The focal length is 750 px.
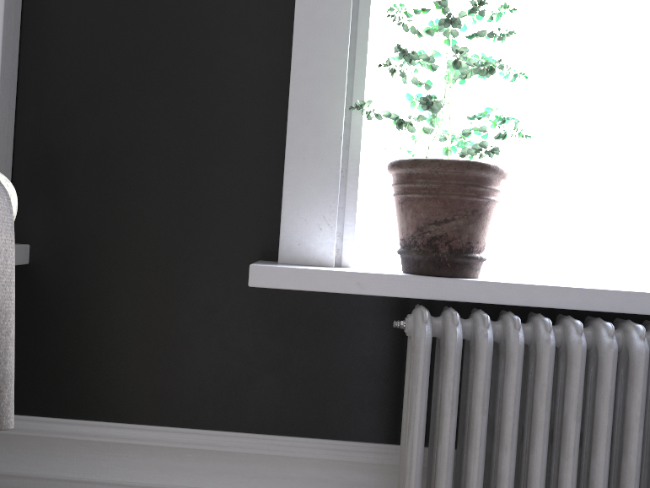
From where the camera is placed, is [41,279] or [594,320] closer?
[594,320]

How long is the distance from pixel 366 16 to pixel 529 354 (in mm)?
1160

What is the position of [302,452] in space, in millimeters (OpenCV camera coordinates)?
(-77, 695, 2500)

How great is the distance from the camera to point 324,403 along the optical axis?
8.26 ft

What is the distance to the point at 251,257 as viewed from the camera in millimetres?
2508

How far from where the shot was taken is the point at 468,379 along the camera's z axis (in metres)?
2.24

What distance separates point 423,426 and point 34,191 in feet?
4.90

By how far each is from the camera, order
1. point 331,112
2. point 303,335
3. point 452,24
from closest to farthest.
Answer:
point 452,24 < point 331,112 < point 303,335

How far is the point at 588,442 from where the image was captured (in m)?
2.24

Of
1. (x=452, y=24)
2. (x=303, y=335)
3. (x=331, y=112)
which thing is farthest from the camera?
(x=303, y=335)

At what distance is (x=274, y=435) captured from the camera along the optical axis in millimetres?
2518

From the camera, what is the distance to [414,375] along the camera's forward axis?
2.15 metres

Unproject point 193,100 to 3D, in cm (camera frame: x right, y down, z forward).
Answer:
(-44, -48, 250)

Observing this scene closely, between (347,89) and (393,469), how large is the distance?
1259 mm

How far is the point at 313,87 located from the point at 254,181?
375 mm

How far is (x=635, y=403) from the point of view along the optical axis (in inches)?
84.1

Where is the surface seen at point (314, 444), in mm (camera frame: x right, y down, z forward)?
(-35, 673, 2513)

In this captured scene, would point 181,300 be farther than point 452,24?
Yes

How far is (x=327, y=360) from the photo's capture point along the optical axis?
2.51 meters

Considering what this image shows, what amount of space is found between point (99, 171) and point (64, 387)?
0.74m

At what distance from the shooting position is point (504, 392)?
7.07ft

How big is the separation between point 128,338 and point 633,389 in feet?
5.19

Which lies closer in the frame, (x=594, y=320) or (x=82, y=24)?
(x=594, y=320)
